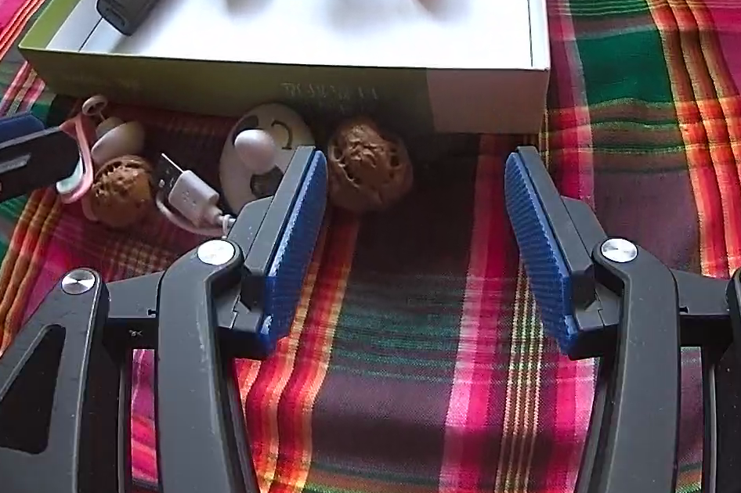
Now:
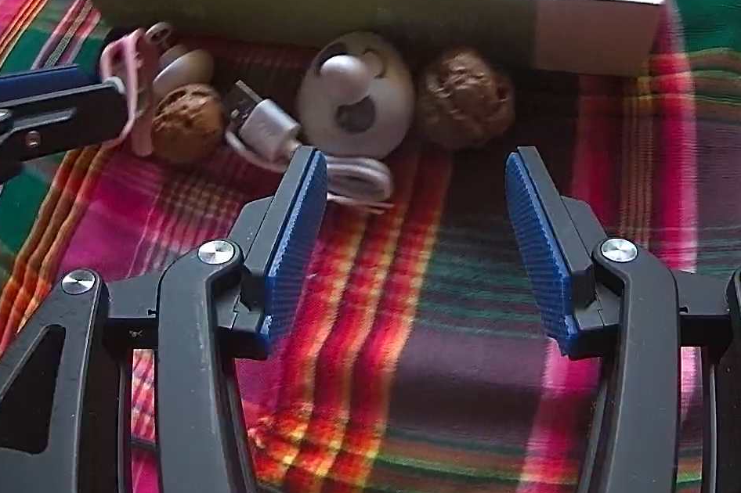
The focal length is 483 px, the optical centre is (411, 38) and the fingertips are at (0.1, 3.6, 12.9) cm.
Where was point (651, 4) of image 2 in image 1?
[537, 69]
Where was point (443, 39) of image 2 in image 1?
[349, 108]
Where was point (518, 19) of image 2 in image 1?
[411, 90]
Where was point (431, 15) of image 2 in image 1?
[333, 88]
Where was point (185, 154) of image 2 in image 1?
[122, 219]
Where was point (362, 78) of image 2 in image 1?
[269, 150]
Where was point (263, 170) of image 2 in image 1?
[190, 233]
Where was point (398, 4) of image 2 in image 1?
[301, 79]
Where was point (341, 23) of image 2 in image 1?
[255, 95]
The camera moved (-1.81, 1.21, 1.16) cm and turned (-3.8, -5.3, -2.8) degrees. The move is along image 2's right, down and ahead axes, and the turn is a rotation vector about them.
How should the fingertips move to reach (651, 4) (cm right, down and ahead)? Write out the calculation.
Match in image 1: (537, 69)
Lens distortion: too large to triangulate
Depth ≈ 12.5 cm
Right of the camera ≈ 6.8 cm
Down from the camera ≈ -1.0 cm
Offset = (right, down, depth) - fingertips = (6.8, -1.0, 12.5) - (0.1, 3.6, 12.9) = (6.7, -4.6, -0.4) cm
If I closed now, would that point be between the fingertips? no
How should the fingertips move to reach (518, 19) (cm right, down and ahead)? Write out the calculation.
Match in image 1: (411, 90)
Lens distortion: small
With the camera's turn undone = (411, 90) rotated by (3.8, 5.3, 2.8) degrees = (454, 59)
Shift in x = 454 - 518 = -64 px
Pixels from centre = 454 - 411 = 43 px
Depth = (focal length × move right - pixels from centre × move ahead) / shift = (483 × (-1.81) - 43 × 1.16) / (-64) = (-874.23 - 49.88) / (-64) = -924.11 / (-64) = 14.4 cm
Right of the camera = (x - centre x) × depth / focal length = (518 - 411) × 14.4 / 483 = 3.2 cm
Down from the camera = (y - centre y) × depth / focal length = (19 - 38) × 14.4 / 483 = -0.6 cm
Offset = (right, down, depth) - fingertips = (3.2, -0.6, 14.4) - (0.1, 3.6, 12.9) = (3.1, -4.2, 1.5) cm
If I closed now, would that point be between the fingertips? no
